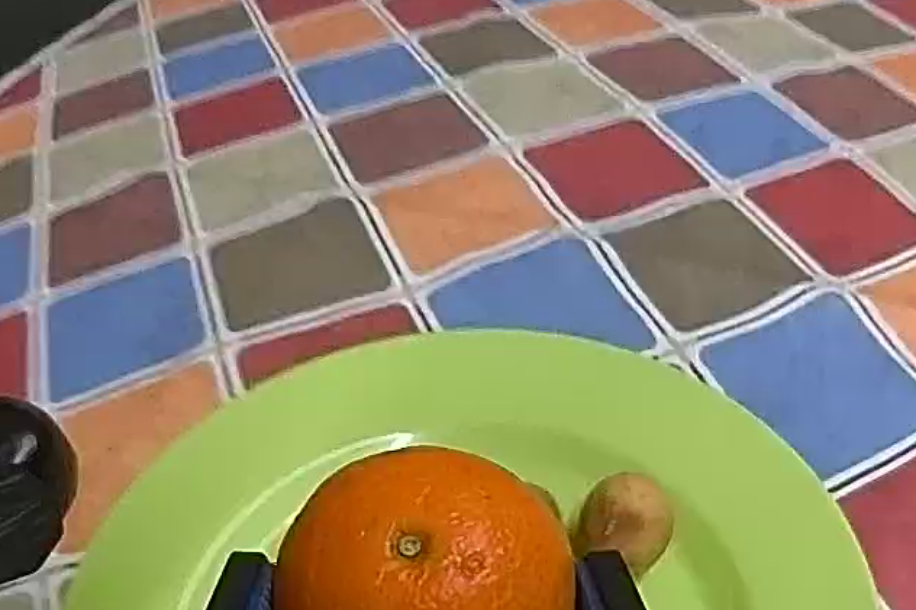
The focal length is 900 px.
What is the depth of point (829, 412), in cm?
27.7
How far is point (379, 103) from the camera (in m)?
0.46
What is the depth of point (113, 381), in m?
0.33
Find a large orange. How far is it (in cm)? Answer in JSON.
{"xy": [425, 588], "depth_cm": 10.4}
